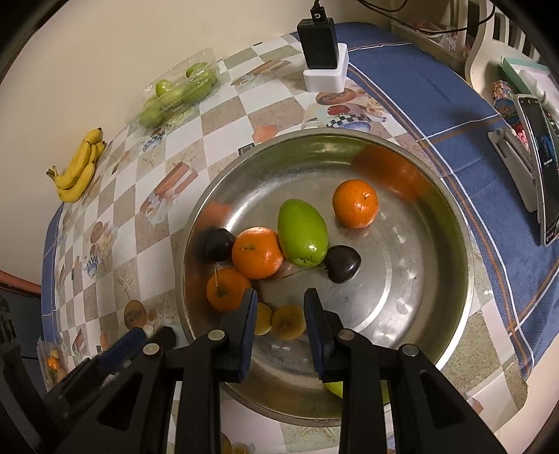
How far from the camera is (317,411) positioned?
114mm

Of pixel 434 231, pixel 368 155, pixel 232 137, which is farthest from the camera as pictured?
pixel 232 137

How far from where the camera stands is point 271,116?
0.752ft

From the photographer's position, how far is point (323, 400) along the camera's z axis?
0.123 metres

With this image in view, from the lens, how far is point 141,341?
141 mm

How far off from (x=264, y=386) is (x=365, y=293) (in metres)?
0.108

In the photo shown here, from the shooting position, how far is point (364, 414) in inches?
1.61

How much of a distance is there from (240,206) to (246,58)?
0.342 meters

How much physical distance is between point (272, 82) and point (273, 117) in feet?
0.292

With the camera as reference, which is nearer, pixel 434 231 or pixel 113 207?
pixel 434 231

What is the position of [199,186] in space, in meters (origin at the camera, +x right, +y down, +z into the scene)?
(-0.091, -0.062, 0.228)

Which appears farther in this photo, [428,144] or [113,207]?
[113,207]

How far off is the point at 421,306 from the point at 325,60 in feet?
0.894

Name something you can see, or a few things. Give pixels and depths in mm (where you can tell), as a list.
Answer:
- white block (325, 80): 203 mm
- steel bowl (451, 252): 121 mm
- stand (516, 169)
- green mango (302, 231): 143 mm

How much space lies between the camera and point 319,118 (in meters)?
0.209

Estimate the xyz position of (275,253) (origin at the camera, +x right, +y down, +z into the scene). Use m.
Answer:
(-0.002, 0.009, 0.154)

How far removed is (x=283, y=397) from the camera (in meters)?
0.130

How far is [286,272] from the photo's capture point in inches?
6.85
